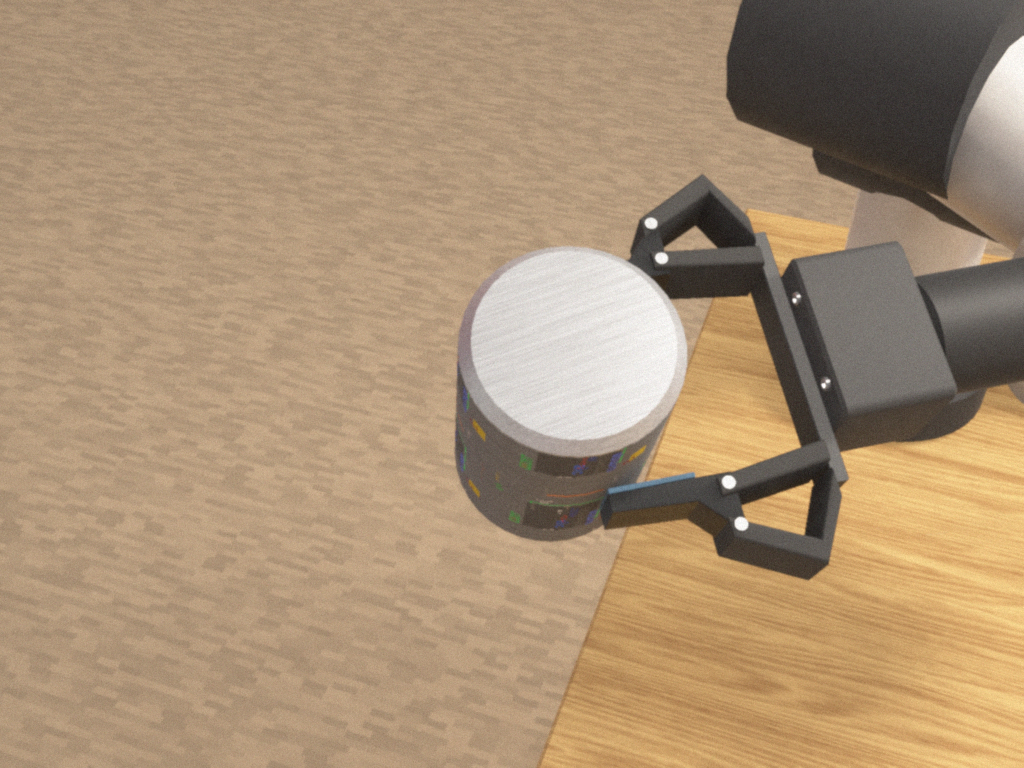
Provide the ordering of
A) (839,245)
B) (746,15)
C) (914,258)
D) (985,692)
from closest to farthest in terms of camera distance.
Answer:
1. (746,15)
2. (985,692)
3. (914,258)
4. (839,245)

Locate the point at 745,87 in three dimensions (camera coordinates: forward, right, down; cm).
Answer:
(51.4, 10.2, -12.9)

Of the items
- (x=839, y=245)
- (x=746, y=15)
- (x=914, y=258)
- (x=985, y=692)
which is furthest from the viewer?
(x=839, y=245)

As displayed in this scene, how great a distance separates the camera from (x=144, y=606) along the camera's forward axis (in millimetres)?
1674

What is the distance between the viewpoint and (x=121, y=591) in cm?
169.3

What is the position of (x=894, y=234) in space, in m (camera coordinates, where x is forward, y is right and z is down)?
(0.630, 0.204, -0.080)

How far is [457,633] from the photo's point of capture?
5.393ft

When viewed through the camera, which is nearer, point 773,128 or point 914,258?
point 773,128

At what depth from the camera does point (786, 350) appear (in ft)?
1.418

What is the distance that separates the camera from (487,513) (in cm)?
45.4

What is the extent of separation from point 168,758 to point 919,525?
1.146 m

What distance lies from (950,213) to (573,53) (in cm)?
254.7

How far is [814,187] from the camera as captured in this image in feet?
8.355

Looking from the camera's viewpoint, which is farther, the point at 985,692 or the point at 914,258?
the point at 914,258

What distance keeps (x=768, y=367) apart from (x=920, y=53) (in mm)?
304

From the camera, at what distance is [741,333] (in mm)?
765

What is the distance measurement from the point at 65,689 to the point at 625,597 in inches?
47.38

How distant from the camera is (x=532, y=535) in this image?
453 mm

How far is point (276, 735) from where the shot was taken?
1519mm

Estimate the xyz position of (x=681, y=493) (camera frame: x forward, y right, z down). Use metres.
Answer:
(0.404, 0.058, 0.038)

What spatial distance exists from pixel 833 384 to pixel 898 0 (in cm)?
16.6

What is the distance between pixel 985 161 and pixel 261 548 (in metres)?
1.446

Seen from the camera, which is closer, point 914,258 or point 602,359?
point 602,359
